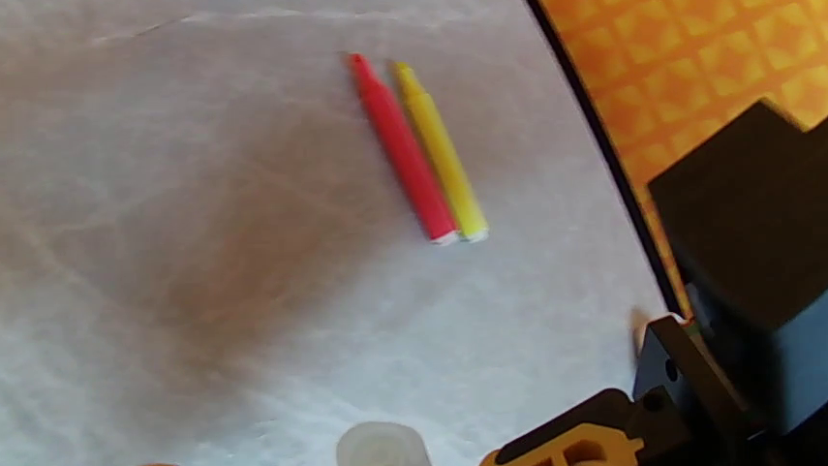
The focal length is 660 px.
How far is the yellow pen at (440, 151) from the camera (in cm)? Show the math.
Actual size ≈ 12.0 cm
Endpoints: (402, 63), (479, 240)
Size in the image = √((479 - 402)² + (240 - 63)²) = 193 px
Distance = focal length × actual size / size in the image = 660 × 12.0 / 193 = 41.0 cm
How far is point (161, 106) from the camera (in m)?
0.272
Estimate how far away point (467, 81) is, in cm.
48.8
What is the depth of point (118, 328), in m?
0.219
